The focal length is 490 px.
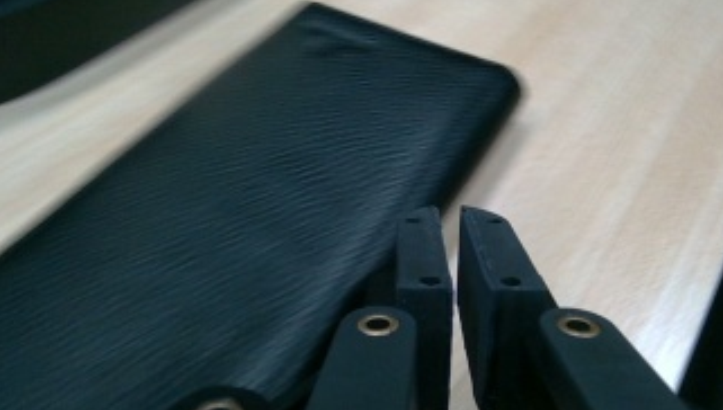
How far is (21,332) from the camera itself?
124 mm

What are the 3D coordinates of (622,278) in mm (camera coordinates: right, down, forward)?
(77, 21, 137)

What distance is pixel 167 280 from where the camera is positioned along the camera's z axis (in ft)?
0.42

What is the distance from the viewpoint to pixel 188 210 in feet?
0.47

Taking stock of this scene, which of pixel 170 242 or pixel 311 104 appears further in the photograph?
pixel 311 104

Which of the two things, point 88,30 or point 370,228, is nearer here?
point 370,228

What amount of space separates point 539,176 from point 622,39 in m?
0.09

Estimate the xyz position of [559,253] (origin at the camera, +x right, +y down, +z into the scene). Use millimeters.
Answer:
(60, 15, 143)

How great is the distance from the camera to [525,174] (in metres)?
0.16

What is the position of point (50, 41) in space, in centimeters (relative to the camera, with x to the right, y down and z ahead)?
(-11.4, -6.0, 19.2)

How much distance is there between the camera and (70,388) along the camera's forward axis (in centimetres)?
11.5

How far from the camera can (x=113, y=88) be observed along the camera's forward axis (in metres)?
0.20

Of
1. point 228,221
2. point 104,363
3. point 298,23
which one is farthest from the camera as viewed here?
point 298,23

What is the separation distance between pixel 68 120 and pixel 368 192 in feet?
0.40

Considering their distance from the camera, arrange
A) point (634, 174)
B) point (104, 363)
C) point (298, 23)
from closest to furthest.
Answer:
1. point (104, 363)
2. point (634, 174)
3. point (298, 23)

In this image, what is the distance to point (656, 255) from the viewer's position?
0.460 feet

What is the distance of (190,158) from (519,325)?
115 millimetres

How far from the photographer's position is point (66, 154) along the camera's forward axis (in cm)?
17.9

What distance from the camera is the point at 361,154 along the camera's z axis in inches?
5.93

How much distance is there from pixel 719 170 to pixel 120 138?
210 millimetres

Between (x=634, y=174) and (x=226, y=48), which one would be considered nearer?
(x=634, y=174)

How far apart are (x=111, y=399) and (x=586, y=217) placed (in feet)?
0.46

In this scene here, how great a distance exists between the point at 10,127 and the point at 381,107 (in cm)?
13.6
